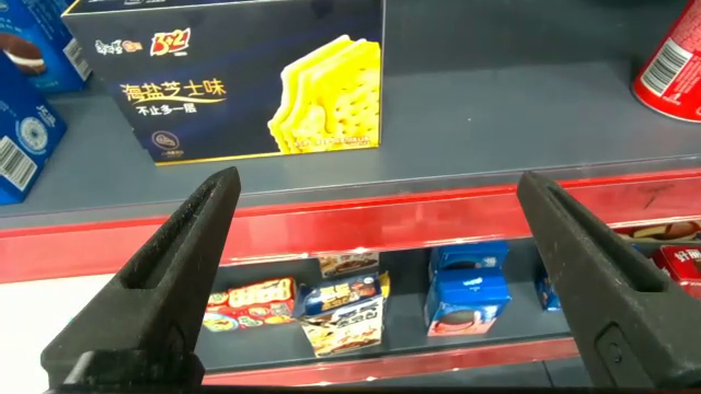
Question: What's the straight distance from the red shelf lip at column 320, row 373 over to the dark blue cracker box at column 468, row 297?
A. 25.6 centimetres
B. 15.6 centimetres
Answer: A.

